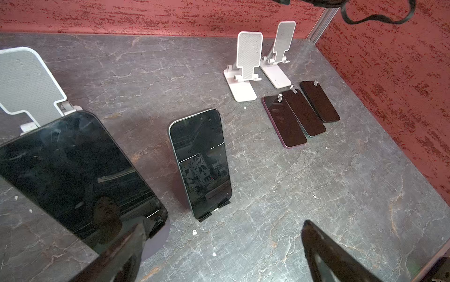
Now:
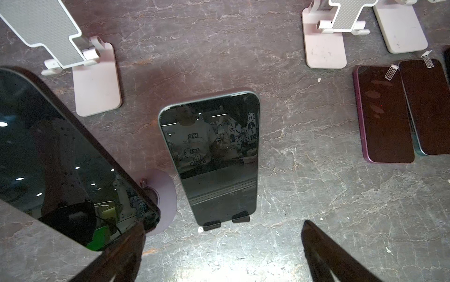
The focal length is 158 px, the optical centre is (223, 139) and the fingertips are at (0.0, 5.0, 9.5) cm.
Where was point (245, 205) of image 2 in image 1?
[224, 193]
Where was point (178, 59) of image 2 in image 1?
[144, 109]
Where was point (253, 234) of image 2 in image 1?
[235, 219]
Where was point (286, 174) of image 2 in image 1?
[244, 169]
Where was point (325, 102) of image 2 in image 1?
[253, 120]
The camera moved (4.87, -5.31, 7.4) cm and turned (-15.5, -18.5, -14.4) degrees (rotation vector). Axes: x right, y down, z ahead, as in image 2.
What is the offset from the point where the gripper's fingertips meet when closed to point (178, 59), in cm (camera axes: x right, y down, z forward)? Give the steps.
Same point in image 1: (144, 109)
Lens distortion: small
With the camera's turn undone = (144, 109) rotated by (15.5, 18.5, 14.4) degrees = (211, 53)
Parallax in x = 211 - 178 = 33 px
Pixels from centre = 211 - 223 = -12 px
Depth = (focal length * move right - pixels from centre * move ahead) / parallax = (158 * 4.87 - (-12) * 7.4) / 33 = (769.46 - (-88.8)) / 33 = 858.26 / 33 = 26.0 cm
Right of the camera: about -7.4 cm
Down from the camera: about -12.4 cm
Offset = (right, down, depth) - fingertips = (-7.4, -12.4, 26.0) - (0.0, 5.0, 9.5) = (-7.4, -17.4, 16.5) cm
Would the fingertips close on that exact spot? no
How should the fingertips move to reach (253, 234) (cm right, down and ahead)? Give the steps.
Same point in image 1: (235, 219)
Lens distortion: small
With the camera's turn undone = (235, 219) rotated by (15.5, 18.5, 14.4) degrees = (270, 180)
Parallax in y = 180 - 234 = -54 px
Pixels from centre = 180 - 139 = 41 px
Depth = (focal length * move down - pixels from centre * move ahead) / parallax = (158 * (-5.31) - 41 * 7.4) / (-54) = (-838.98 - 303.4) / (-54) = -1142.38 / (-54) = 21.2 cm
Right of the camera: about 4.0 cm
Down from the camera: about 12.0 cm
Offset = (right, down, depth) - fingertips = (4.0, 12.0, 21.2) - (0.0, 5.0, 9.5) = (4.0, 7.0, 11.7) cm
Would the fingertips close on that exact spot? no
